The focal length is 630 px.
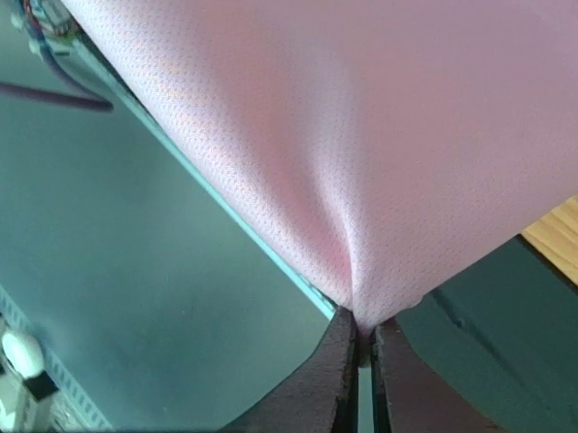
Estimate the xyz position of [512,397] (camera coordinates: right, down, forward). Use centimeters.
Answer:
(11.3, 9.2, 30.4)

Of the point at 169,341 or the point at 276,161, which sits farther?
the point at 169,341

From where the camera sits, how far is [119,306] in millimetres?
547

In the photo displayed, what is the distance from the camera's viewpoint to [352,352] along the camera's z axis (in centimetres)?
10.6

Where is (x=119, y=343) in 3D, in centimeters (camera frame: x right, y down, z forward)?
(-14.4, 11.1, 56.6)

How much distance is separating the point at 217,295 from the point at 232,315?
0.70 inches

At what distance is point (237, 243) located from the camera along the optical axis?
1.355 ft

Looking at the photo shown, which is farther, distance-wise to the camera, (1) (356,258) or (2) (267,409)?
(1) (356,258)

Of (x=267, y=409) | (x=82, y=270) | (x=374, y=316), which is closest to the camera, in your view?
(x=267, y=409)

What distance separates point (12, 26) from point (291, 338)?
324mm

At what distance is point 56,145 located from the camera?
529mm

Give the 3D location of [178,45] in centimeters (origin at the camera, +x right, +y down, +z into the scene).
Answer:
(-2.2, -3.5, 13.2)

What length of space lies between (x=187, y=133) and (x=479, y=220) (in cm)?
6.7

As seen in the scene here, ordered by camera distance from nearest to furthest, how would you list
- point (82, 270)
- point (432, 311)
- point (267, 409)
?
point (267, 409), point (432, 311), point (82, 270)

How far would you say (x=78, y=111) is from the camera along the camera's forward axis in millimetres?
489

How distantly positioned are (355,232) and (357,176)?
0.040ft

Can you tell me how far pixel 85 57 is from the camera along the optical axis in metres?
0.460

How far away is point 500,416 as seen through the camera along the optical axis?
313mm

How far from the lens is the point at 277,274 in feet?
1.305

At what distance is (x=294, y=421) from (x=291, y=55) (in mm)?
88

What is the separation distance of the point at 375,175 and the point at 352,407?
0.061 m

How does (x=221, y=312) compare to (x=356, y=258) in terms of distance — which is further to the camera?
(x=221, y=312)

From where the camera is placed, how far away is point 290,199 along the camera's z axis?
13.1 centimetres
